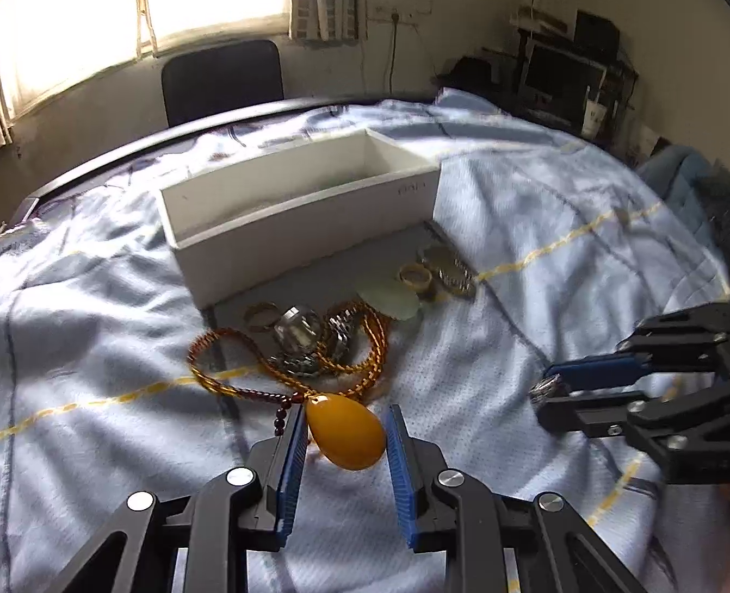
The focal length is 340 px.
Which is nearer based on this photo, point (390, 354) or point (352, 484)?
point (352, 484)

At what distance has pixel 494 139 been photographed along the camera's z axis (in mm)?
403

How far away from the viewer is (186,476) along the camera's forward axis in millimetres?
114

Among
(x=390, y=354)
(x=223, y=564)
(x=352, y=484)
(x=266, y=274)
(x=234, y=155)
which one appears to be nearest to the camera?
(x=223, y=564)

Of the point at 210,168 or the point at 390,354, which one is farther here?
the point at 210,168

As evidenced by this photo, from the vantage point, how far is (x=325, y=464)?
0.414 feet

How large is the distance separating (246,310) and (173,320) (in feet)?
0.151

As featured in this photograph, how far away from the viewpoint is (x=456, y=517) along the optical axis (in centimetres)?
6.3

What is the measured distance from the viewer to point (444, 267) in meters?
0.210

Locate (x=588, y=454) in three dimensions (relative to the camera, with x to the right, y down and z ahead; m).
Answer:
(0.115, 0.076, 0.128)

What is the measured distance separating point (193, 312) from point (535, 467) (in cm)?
20.2

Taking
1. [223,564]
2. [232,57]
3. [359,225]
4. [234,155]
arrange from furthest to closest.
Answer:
[232,57]
[234,155]
[359,225]
[223,564]

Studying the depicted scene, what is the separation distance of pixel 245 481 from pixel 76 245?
0.324 meters

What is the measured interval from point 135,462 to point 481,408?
0.548ft

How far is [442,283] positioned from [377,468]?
0.391 ft

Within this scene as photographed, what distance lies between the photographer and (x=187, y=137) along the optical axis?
426 millimetres

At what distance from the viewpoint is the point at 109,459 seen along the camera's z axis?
4.36 inches

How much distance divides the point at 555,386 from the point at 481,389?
0.041 metres

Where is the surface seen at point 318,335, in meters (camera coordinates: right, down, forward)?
(-0.023, 0.019, 0.163)

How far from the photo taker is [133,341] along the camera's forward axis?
15.0 cm

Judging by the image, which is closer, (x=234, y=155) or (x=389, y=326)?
(x=389, y=326)

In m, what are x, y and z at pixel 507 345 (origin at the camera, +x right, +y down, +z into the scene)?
(0.081, 0.026, 0.175)

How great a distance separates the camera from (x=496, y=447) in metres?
0.134
